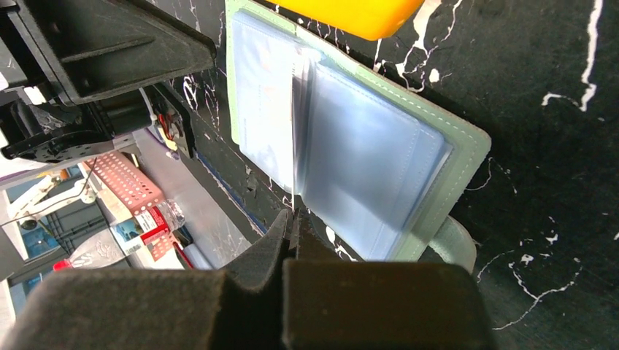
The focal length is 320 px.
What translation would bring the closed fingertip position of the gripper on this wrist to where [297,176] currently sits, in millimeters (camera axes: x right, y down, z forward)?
(0, -18, 42)

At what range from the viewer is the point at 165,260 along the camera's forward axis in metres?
0.809

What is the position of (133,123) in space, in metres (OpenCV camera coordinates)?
(-0.216, -0.067, 0.383)

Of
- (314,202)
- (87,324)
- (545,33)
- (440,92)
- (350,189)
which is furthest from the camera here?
(314,202)

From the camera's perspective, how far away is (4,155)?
0.304 meters

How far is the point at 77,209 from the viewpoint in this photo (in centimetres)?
250.2

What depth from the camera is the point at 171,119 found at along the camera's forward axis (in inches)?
14.71

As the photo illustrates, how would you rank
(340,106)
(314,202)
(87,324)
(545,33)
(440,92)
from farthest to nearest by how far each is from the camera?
(314,202), (340,106), (440,92), (545,33), (87,324)

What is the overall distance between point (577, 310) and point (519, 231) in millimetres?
32

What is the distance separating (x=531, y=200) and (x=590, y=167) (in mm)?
20

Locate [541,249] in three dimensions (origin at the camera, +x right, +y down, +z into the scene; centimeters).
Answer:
(7.9, 2.4, 10.7)

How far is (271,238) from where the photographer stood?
0.103 m

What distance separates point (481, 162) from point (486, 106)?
21mm

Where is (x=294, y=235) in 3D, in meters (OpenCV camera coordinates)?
(-0.005, 0.019, 0.106)

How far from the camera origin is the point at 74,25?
0.562ft

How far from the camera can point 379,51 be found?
122 mm

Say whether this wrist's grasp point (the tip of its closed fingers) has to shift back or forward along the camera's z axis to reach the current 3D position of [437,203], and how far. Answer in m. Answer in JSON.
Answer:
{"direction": "back", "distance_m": 0.025}

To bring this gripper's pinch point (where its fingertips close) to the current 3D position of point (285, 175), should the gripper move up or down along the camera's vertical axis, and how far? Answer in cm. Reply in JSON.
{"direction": "up", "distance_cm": 1.9}

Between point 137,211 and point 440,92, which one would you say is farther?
point 137,211

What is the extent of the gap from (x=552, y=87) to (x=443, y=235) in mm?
68

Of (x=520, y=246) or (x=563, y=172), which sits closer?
(x=563, y=172)

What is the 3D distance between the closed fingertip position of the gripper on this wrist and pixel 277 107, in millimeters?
63

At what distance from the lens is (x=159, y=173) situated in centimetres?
64.6

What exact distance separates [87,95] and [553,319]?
250 millimetres

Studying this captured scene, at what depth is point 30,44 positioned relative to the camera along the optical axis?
0.531 ft

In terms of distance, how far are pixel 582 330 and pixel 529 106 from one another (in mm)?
81

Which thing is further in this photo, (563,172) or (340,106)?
(340,106)
